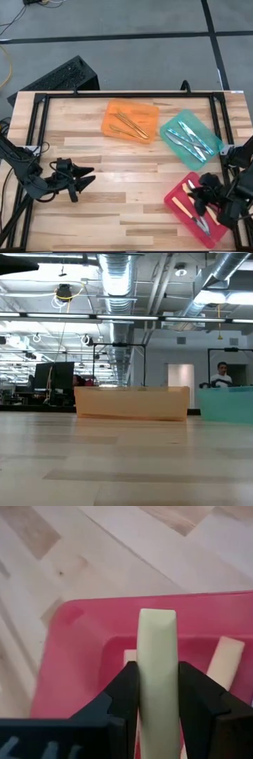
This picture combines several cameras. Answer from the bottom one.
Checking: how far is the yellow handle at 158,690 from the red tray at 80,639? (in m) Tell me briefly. roughly 0.117 meters
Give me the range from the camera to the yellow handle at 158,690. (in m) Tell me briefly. 0.091 meters.
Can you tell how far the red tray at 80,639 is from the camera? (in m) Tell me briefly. Around 0.195 meters.
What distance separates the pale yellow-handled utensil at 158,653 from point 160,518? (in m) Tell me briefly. Estimated: 0.208 meters.
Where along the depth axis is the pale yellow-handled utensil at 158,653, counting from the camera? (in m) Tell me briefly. Roughly 0.095 meters.
